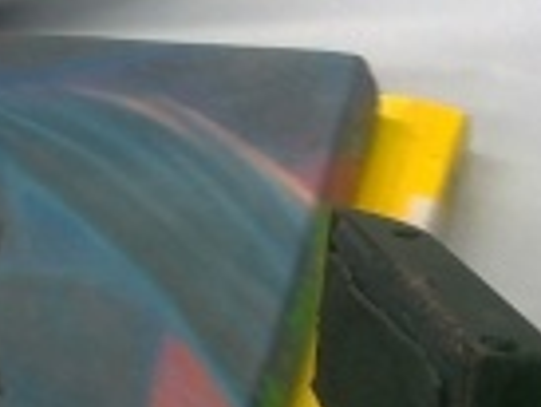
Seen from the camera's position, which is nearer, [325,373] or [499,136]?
[325,373]

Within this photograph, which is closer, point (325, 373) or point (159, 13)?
point (325, 373)

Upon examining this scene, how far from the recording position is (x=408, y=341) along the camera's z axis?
0.269 ft

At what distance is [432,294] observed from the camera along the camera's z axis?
82 millimetres

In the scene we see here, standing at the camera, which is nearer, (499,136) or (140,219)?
(140,219)

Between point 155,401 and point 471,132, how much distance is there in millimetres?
89

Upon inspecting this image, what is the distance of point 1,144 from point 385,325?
0.108 meters

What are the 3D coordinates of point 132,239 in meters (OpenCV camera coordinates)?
(-0.025, 0.006, 0.151)

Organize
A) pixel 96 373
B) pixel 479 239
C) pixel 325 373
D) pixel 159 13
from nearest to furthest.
pixel 325 373
pixel 96 373
pixel 479 239
pixel 159 13

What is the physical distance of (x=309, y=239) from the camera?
14.7 cm

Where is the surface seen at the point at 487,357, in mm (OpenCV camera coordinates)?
(17, 12, 73)

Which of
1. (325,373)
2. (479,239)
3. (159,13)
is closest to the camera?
(325,373)

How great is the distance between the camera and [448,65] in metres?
0.196

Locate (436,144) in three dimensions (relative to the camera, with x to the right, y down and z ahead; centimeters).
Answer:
(2.9, -1.1, 16.9)

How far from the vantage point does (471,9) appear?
0.202 metres

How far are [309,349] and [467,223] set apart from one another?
0.044m

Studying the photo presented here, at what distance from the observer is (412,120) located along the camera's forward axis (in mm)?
172

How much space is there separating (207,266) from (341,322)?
0.176ft

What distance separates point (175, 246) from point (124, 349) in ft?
0.065

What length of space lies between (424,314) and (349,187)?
0.080 m

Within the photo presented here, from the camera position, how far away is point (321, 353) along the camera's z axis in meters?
0.099

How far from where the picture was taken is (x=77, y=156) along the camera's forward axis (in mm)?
163

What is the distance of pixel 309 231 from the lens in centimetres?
14.7
